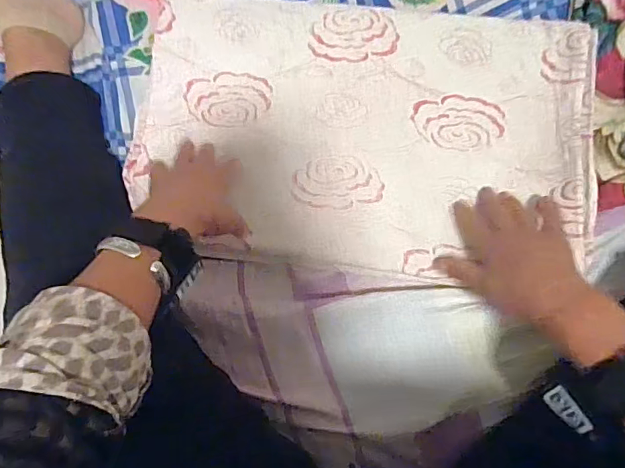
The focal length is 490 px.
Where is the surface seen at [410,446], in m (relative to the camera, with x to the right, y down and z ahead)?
(0.099, 0.219, 0.496)

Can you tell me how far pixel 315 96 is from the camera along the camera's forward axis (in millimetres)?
562

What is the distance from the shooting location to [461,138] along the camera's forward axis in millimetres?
553

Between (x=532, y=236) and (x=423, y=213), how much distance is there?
0.11m

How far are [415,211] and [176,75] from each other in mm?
310

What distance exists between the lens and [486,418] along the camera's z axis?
1.591 feet

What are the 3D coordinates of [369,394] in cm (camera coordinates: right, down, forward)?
(5.9, 16.9, 50.6)

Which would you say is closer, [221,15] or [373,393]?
[373,393]

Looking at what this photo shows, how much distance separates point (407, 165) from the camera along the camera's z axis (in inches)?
21.44

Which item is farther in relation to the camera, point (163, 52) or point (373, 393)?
point (163, 52)

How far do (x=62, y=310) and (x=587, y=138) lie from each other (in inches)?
20.42

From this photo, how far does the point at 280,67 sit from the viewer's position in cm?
56.6

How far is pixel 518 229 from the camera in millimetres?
482

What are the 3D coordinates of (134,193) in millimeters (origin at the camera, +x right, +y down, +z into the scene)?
(-190, -43, 506)

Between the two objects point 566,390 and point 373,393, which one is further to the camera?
point 373,393

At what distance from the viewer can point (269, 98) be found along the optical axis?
560 millimetres

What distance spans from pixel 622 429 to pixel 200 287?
0.39 metres

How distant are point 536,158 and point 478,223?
0.11 meters

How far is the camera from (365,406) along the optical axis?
19.87 inches

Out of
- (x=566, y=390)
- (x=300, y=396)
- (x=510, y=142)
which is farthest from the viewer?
(x=510, y=142)

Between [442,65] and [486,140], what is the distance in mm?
100

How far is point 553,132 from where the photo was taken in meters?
0.54

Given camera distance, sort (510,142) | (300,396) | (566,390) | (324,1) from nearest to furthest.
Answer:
1. (566,390)
2. (300,396)
3. (510,142)
4. (324,1)
